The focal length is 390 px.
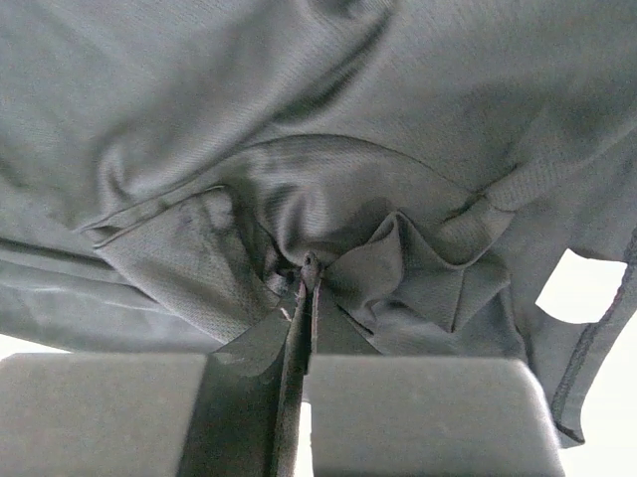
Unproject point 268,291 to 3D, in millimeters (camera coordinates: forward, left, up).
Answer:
(168, 25, -24)

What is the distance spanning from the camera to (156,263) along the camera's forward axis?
169mm

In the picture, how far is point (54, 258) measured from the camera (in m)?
0.21

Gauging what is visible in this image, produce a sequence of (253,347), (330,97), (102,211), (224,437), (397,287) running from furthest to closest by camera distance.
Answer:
(102,211)
(397,287)
(330,97)
(253,347)
(224,437)

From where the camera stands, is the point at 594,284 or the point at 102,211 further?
the point at 102,211

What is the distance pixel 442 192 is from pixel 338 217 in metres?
0.04

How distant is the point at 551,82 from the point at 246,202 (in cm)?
11.4

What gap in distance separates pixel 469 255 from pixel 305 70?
0.09 meters

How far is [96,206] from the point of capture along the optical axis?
183 millimetres

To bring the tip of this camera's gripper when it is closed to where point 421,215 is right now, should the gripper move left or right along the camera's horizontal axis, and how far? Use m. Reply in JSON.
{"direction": "right", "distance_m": 0.040}

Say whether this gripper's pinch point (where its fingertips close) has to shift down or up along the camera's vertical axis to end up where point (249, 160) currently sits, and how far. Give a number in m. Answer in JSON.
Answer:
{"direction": "up", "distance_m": 0.048}

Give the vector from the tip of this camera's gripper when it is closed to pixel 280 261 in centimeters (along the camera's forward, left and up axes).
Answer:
(2.0, 1.5, 0.8)

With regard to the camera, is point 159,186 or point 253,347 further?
point 159,186

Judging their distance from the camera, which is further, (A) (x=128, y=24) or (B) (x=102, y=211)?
(B) (x=102, y=211)

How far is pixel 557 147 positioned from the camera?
119 mm

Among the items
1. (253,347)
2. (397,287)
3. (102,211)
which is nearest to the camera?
(253,347)

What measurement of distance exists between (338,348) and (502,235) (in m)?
0.09

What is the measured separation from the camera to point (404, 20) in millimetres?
107

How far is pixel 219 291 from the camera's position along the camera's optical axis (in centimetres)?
16.5

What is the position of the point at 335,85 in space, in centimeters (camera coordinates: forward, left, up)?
(12.6, -0.3, 4.9)

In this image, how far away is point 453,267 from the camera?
14.4cm

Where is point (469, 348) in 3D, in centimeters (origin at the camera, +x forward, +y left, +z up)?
(17.5, -6.4, -5.1)

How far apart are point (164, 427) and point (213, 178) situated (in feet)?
0.46

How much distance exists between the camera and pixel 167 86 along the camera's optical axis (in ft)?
0.47

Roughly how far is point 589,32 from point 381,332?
5.23 inches

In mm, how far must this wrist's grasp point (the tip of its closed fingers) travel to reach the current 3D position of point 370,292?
23

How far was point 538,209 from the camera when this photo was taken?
0.13 metres
